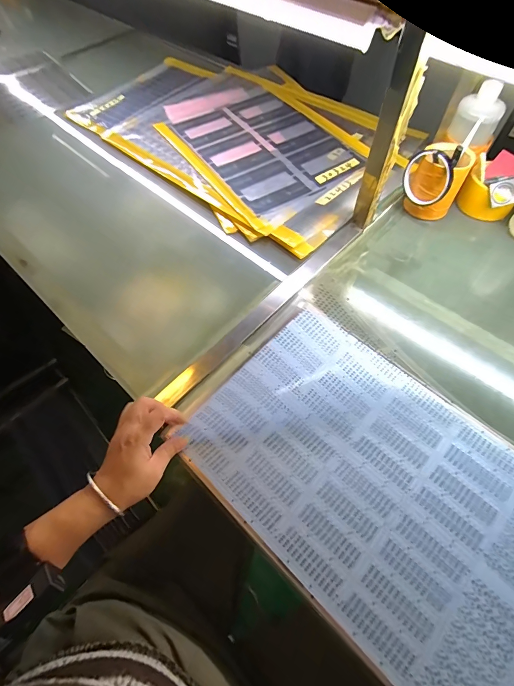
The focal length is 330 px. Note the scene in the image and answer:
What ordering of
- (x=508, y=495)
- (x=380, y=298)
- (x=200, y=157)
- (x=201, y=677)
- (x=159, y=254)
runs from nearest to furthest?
(x=201, y=677) → (x=508, y=495) → (x=380, y=298) → (x=159, y=254) → (x=200, y=157)

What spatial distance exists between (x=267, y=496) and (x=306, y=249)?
1.328ft

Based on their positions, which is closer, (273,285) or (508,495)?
(508,495)

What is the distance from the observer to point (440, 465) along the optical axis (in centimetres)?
41.2

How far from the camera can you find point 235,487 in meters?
0.409

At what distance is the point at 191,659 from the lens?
36.4 centimetres

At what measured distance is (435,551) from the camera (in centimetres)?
37.1

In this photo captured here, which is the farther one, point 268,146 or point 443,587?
point 268,146

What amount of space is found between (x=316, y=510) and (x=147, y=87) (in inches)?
42.35

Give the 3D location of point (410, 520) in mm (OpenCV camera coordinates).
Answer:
(179, 207, 385)

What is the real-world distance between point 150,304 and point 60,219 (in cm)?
26.7

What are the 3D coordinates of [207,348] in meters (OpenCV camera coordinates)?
(-0.076, 0.008, 0.511)

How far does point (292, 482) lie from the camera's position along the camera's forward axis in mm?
409

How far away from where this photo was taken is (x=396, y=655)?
330 mm

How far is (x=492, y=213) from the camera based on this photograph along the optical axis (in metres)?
0.602

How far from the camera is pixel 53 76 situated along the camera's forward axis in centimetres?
98.5

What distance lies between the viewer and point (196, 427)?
0.434 metres

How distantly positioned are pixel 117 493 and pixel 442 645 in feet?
1.201

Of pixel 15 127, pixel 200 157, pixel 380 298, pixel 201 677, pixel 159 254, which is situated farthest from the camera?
pixel 15 127

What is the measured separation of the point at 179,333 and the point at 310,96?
28.65 inches

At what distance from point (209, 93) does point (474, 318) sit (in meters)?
0.852

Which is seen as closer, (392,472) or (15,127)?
(392,472)

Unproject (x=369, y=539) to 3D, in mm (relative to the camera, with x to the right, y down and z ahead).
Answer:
(128, 224, 377)
